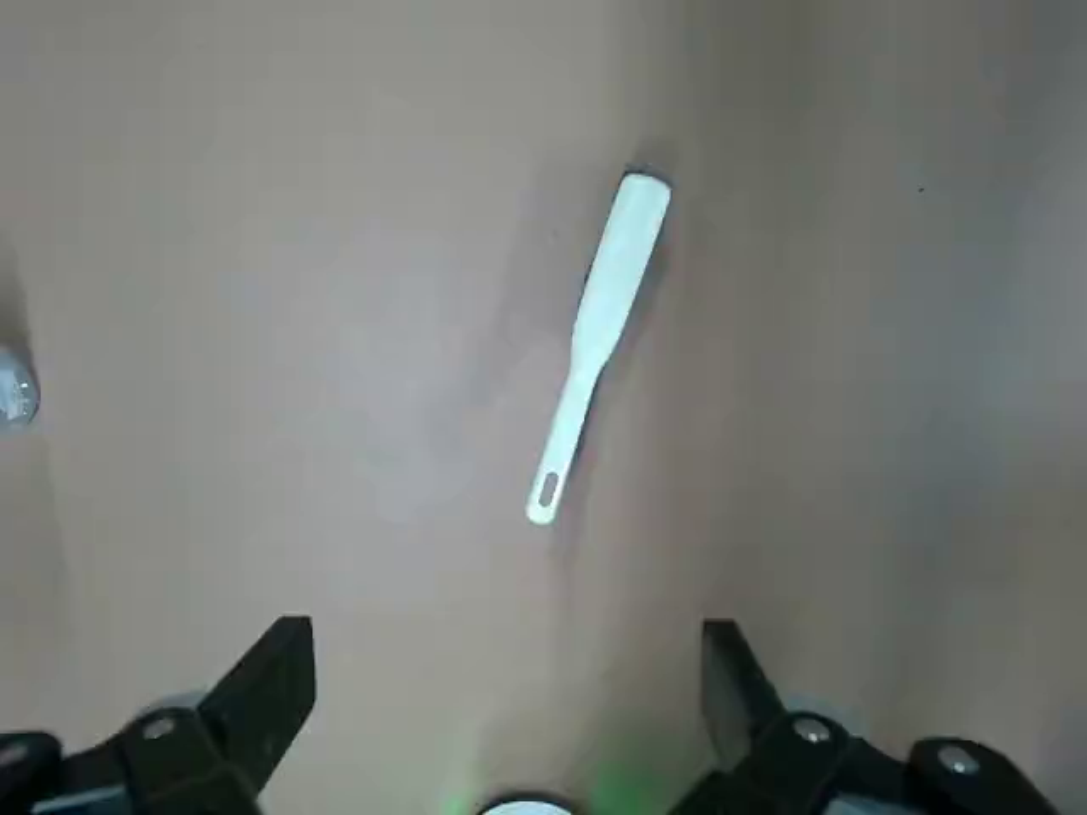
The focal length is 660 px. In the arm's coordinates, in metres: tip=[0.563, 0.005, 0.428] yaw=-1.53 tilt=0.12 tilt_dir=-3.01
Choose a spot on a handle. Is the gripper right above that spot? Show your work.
Handle: pixel (561, 449)
Spot straight below the gripper: (539, 355)
Error right in the image ≈ 0.017 m
Error up in the image ≈ -0.064 m
Image right, in the arm's axes = (cos(yaw), sin(yaw)) = (cos(-1.53), sin(-1.53)) = (0.041, -0.999)
Image up, in the arm's axes = (-sin(yaw), cos(yaw)) = (0.999, 0.041)
Move = error right × image right + error up × image up = 0.017 × (0.041, -0.999) + (-0.064) × (0.999, 0.041) = (-0.063, -0.020) m
Target = tip + move = (0.563, 0.005) + (-0.063, -0.020) = (0.500, -0.015) m
Distance to move = √((-0.063)² + (-0.020)²) = 0.066 m
Lined up (within 0.02 m)? 0.066 ≥ 0.02, so no
